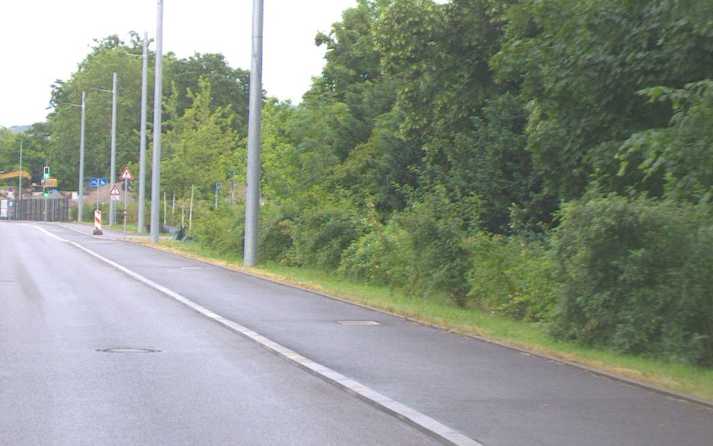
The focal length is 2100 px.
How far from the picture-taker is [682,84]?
90.3 feet

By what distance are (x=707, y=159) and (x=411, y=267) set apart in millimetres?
14889

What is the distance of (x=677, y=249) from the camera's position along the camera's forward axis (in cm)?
2279

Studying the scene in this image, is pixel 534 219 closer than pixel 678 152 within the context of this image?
No

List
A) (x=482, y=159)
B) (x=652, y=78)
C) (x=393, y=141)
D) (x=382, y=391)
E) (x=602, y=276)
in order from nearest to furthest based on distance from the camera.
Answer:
(x=382, y=391) < (x=602, y=276) < (x=652, y=78) < (x=482, y=159) < (x=393, y=141)

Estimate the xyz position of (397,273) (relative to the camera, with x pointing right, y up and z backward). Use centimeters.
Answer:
(81, -101, -4210)

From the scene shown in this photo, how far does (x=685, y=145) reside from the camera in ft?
85.1

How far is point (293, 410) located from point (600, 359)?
553cm

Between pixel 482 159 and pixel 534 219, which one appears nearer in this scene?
pixel 534 219

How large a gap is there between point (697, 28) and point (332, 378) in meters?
9.83

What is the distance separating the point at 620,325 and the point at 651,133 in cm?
716

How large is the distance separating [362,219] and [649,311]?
25.1 metres

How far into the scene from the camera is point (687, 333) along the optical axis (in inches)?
886

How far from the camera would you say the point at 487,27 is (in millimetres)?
50670

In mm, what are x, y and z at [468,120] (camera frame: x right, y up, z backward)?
(2646, 2420, -49899)

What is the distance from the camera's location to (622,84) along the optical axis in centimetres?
2856

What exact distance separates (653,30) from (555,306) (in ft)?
12.9

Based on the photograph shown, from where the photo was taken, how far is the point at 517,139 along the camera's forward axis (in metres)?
44.5

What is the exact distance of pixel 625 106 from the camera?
2862 centimetres

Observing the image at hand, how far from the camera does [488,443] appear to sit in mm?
13997

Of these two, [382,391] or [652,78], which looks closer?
[382,391]

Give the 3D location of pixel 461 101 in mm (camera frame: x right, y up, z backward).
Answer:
(2484, 2846, -49511)

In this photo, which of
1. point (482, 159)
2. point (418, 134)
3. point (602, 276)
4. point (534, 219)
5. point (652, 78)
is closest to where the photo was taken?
point (602, 276)
